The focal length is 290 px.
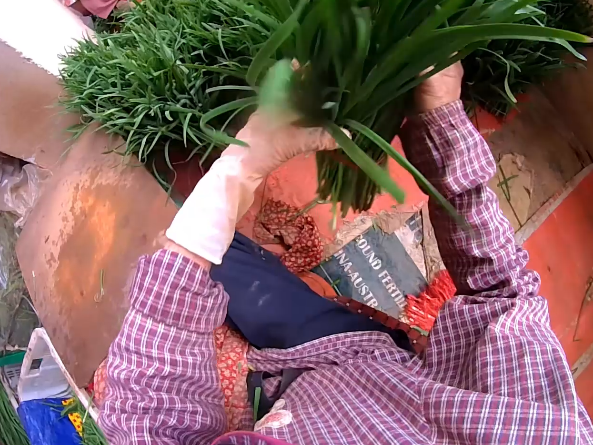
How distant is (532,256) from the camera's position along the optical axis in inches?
25.29

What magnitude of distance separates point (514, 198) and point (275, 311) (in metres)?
0.740

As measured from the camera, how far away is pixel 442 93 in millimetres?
224

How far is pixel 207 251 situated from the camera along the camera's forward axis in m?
0.242

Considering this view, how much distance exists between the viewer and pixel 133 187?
0.462 m

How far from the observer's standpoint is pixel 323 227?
743mm

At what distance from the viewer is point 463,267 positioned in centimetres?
29.3

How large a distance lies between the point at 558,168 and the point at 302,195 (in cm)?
85.6

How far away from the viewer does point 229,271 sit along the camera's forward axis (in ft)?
1.452

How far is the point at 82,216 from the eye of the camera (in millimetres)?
468

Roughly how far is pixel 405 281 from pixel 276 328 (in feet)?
1.425

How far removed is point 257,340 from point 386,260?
437 mm

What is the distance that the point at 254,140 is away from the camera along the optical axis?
25.1 centimetres

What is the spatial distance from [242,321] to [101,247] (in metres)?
0.295

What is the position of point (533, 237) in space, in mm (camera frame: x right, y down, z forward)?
(686, 29, 645)

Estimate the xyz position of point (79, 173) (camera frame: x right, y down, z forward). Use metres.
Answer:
(-0.460, -0.113, 0.491)

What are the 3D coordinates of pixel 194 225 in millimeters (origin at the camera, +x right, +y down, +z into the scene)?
(-86, 2, 238)

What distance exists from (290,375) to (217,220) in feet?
0.795
